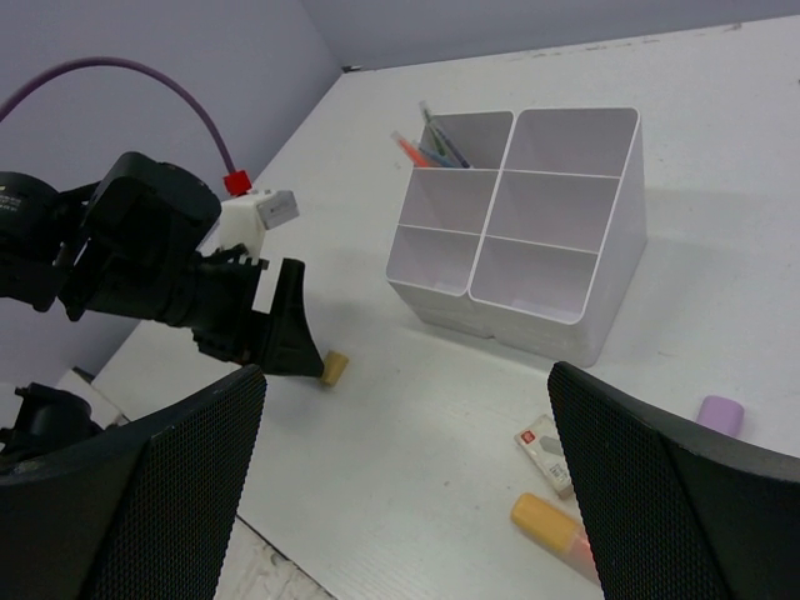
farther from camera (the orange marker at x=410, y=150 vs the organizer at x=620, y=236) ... the orange marker
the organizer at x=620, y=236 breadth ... 8 inches
